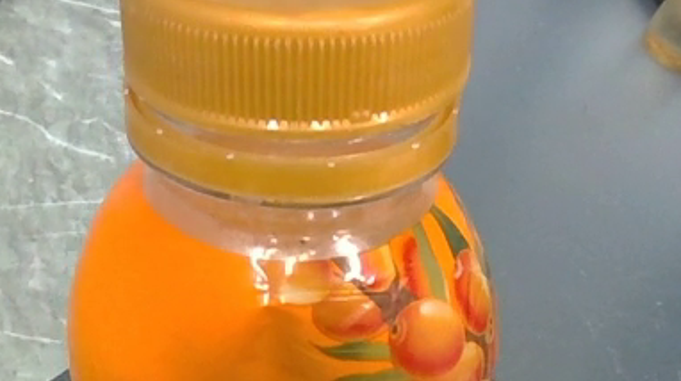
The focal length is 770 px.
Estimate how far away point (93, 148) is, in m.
0.512
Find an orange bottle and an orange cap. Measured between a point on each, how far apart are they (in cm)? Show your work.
Orange bottle: pixel (284, 321), depth ≈ 8.8 cm
Orange cap: pixel (295, 9), depth ≈ 7.3 cm
Gap across the image ≈ 3.0 cm
Depth gap = 8.8 - 7.3 = 1.5 cm
Total distance = sqrt(gap across the image^2 + depth gap^2) = sqrt(3.0^2 + 1.5^2) = 3.4 cm
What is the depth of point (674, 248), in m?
0.626
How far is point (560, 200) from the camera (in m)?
0.615
